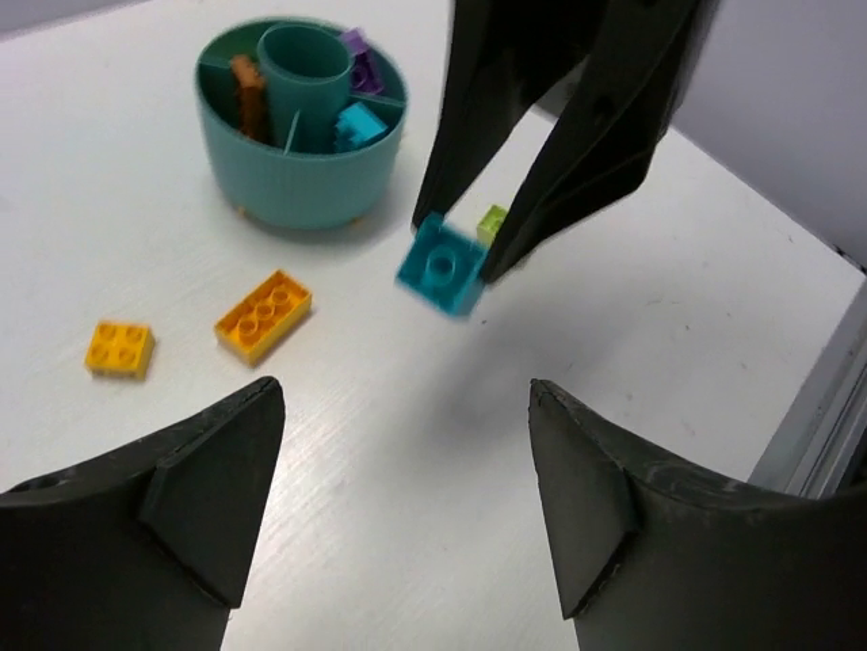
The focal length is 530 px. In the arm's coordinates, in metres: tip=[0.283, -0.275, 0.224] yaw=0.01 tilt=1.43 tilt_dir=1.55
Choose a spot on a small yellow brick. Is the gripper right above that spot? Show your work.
Small yellow brick: pixel (122, 346)
Spot straight below the gripper: (334, 530)
Offset right in the picture: about -0.145 m
Offset up in the picture: about 0.099 m
Picture right, in the arm's axes = (cos(yaw), sin(yaw)) = (cos(0.01), sin(0.01)) = (1.000, 0.010)
Picture up, in the arm's axes = (-sin(yaw), cos(yaw)) = (-0.010, 1.000)
Move = offset right * picture right + offset up * picture up = -0.145 * (1.000, 0.010) + 0.099 * (-0.010, 1.000) = (-0.146, 0.098) m
Goal = tip + move = (0.283, -0.275) + (-0.146, 0.098) = (0.137, -0.177) m
Length of the move = sqrt((-0.146)^2 + 0.098^2) = 0.176 m
Lined up (within 0.02 m)? 0.176 >= 0.02, so no
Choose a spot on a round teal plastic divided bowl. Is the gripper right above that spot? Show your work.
Round teal plastic divided bowl: pixel (290, 182)
Spot straight below the gripper: (334, 530)
Offset right in the picture: about -0.056 m
Offset up in the picture: about 0.208 m
Picture right, in the arm's axes = (cos(yaw), sin(yaw)) = (cos(0.01), sin(0.01)) = (1.000, 0.010)
Picture up, in the arm's axes = (-sin(yaw), cos(yaw)) = (-0.010, 1.000)
Move = offset right * picture right + offset up * picture up = -0.056 * (1.000, 0.010) + 0.208 * (-0.010, 1.000) = (-0.058, 0.207) m
Goal = tip + move = (0.283, -0.275) + (-0.058, 0.207) = (0.225, -0.068) m
Length of the move = sqrt((-0.058)^2 + 0.207^2) = 0.215 m
Lined up (within 0.02 m)? 0.215 >= 0.02, so no
